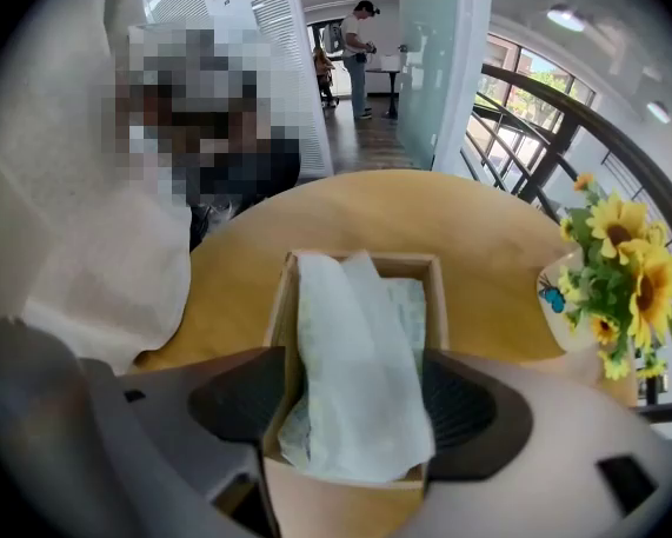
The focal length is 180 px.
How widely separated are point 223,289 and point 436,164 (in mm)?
1587

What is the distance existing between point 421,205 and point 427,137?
1442 millimetres

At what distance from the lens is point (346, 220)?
0.26m

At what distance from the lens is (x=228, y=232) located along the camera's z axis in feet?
0.97

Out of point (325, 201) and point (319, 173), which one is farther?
point (319, 173)

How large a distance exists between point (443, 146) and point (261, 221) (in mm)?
1419

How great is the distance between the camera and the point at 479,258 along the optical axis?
19.2 centimetres

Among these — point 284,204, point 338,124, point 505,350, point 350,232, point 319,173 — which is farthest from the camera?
point 338,124

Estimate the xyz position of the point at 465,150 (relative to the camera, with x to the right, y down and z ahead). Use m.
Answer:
(1.166, -1.091, 1.190)

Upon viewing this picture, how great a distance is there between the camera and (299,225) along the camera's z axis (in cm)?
27.0

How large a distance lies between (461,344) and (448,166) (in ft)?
5.03

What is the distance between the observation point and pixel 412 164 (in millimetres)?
1448

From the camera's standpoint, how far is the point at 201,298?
0.24 meters

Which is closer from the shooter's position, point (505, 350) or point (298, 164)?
point (505, 350)

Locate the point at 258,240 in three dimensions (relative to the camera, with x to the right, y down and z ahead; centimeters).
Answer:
(-12.4, -4.5, 27.1)

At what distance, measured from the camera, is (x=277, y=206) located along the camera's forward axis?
30.2 centimetres

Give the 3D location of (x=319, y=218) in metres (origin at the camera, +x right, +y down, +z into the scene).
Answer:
(-0.026, -0.079, 0.270)

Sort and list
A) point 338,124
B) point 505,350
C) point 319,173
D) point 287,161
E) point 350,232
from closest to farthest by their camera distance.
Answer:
point 505,350 < point 350,232 < point 287,161 < point 319,173 < point 338,124

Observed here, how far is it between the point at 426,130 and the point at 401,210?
4.887ft

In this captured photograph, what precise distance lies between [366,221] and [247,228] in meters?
0.20

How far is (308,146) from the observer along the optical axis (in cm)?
118.8

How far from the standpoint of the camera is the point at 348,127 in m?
1.94

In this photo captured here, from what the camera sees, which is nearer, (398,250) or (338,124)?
(398,250)
